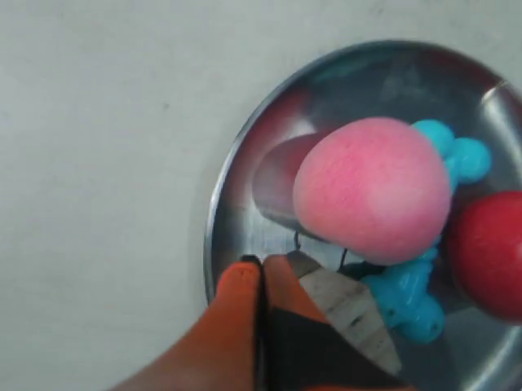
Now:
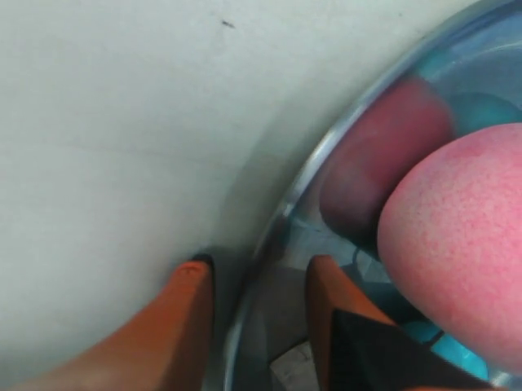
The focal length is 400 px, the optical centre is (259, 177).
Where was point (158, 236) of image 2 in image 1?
[148, 212]
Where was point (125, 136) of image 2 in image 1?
[122, 159]
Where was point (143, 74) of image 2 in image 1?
[127, 128]
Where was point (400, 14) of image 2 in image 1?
[267, 75]
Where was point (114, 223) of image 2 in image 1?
[123, 205]
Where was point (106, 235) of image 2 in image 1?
[119, 212]
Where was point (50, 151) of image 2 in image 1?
[88, 170]
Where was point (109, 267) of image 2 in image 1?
[123, 231]
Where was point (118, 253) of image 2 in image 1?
[127, 222]
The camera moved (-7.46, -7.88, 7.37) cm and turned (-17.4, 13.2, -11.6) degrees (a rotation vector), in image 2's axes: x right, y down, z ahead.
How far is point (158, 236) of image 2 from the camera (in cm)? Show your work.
In image 1: (148, 212)
Lens distortion: small
Corrected for the turn = (148, 212) rotated by (17.4, -13.2, 11.6) degrees = (42, 50)
Shift in y = 50 − 236 = -186 px
Pixels from centre = 50 − 177 = -127 px
Depth = (focal length × move down − pixels from centre × move ahead) / shift = (400 × (-7.88) − (-127) × 7.37) / (-186) = (-3152 − (-935.99)) / (-186) = -2216.01 / (-186) = 11.9 cm
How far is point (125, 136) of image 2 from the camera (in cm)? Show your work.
In image 1: (122, 159)
Lens distortion: small
Corrected for the turn = (122, 159) rotated by (17.4, -13.2, 11.6) degrees = (13, -23)
Shift in y = -23 − 136 = -159 px
Pixels from centre = -23 − 177 = -200 px
Depth = (focal length × move down − pixels from centre × move ahead) / shift = (400 × (-7.88) − (-200) × 7.37) / (-159) = (-3152 − (-1474)) / (-159) = -1678 / (-159) = 10.6 cm
